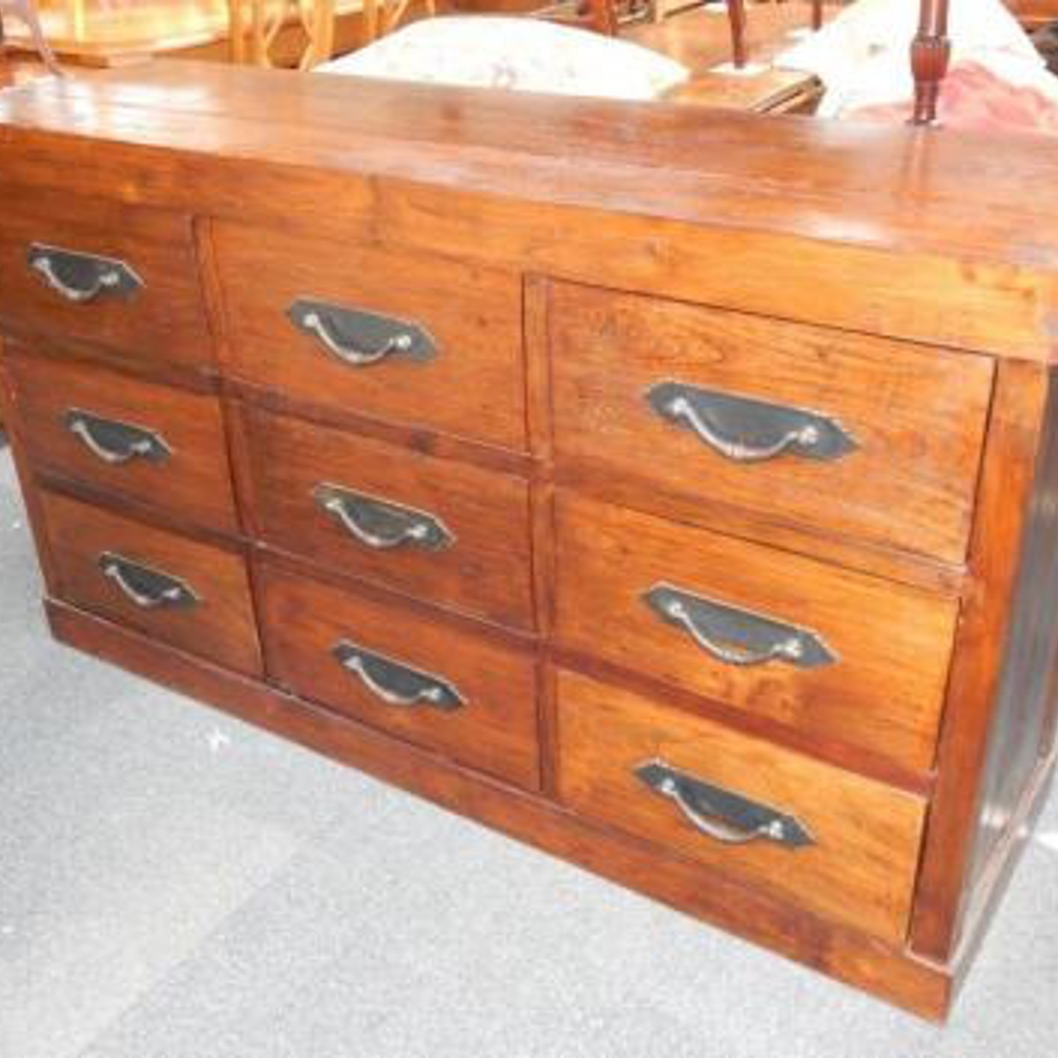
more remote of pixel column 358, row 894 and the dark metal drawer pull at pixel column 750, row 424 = pixel column 358, row 894
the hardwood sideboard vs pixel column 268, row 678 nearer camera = the hardwood sideboard
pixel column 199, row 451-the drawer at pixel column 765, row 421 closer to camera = the drawer at pixel column 765, row 421
